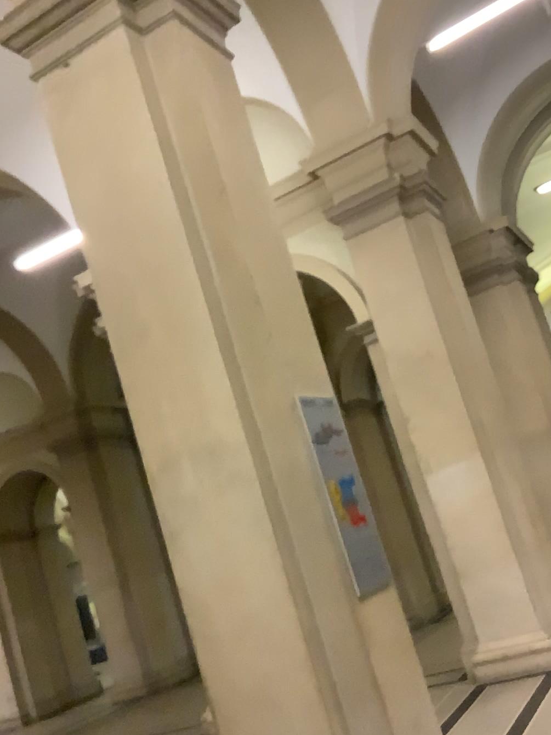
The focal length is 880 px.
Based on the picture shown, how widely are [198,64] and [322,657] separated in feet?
8.93

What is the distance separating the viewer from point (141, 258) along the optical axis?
3.95 metres

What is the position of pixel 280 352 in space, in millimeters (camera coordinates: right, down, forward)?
(24, -64, 3925)

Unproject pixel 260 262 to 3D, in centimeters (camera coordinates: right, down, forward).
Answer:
(-7, -47, 399)

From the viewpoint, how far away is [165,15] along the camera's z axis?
13.5ft

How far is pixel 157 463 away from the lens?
3.87m

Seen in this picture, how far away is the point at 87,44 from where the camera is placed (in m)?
4.14

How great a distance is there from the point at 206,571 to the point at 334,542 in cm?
56

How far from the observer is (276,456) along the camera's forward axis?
373 centimetres

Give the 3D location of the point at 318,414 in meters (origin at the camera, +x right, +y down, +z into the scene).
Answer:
(0.19, 0.21, 3.92)

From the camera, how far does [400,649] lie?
149 inches

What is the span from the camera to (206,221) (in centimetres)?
395

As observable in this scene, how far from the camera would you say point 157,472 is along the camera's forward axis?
12.7ft

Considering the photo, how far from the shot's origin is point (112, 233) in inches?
159

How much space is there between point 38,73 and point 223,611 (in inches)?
105
